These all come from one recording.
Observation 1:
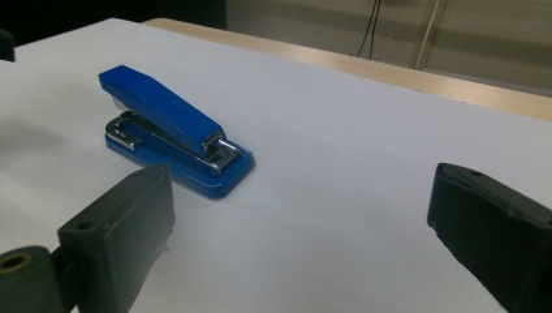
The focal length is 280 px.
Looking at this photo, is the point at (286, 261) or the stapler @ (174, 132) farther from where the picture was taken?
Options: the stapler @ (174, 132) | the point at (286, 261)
the stapler @ (174, 132)
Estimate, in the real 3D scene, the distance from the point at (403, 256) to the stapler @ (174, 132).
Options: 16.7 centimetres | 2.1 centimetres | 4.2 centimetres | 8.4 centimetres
16.7 centimetres
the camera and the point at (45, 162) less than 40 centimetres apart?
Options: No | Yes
Yes
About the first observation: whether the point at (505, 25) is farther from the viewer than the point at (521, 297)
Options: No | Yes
Yes
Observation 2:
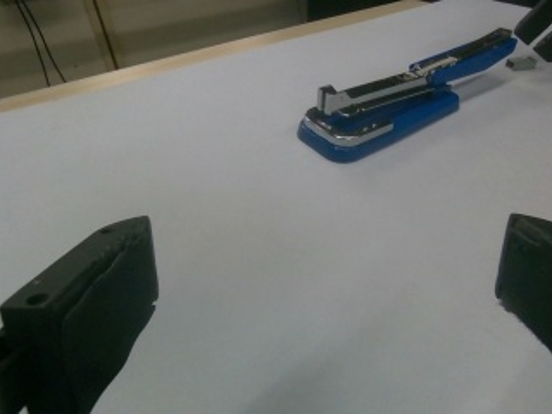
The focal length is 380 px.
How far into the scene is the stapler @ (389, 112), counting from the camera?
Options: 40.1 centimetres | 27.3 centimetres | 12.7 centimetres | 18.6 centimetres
27.3 centimetres
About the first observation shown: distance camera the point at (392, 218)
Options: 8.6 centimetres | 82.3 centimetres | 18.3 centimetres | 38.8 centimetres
18.3 centimetres
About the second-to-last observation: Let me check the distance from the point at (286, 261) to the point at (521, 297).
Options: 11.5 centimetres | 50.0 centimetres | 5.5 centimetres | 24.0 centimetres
11.5 centimetres
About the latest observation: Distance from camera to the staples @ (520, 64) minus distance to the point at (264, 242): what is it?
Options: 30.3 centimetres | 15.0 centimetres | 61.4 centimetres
15.0 centimetres
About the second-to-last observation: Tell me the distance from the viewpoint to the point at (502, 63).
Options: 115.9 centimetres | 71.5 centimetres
115.9 centimetres
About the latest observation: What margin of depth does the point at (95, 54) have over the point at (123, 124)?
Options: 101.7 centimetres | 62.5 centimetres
101.7 centimetres
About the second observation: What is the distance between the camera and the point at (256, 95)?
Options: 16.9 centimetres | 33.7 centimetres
33.7 centimetres
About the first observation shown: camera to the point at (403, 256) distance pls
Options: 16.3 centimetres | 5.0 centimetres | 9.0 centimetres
16.3 centimetres
